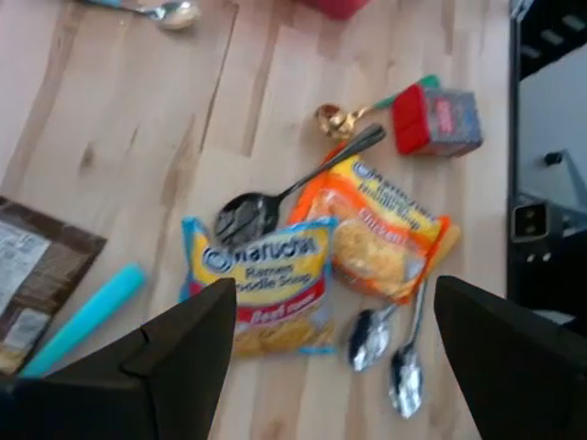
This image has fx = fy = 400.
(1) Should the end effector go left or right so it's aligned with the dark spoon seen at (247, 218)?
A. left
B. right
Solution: A. left
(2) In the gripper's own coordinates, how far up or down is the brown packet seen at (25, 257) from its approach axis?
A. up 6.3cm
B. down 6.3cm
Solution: B. down 6.3cm
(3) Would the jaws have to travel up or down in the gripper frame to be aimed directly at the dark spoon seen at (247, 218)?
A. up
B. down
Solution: B. down
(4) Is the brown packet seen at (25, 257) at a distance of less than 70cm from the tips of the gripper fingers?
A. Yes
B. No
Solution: A. Yes
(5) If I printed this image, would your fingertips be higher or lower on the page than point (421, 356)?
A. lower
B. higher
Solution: B. higher
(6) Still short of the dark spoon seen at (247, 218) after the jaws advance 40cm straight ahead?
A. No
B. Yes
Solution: A. No
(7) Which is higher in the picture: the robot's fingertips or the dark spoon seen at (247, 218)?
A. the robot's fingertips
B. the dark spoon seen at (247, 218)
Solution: B. the dark spoon seen at (247, 218)
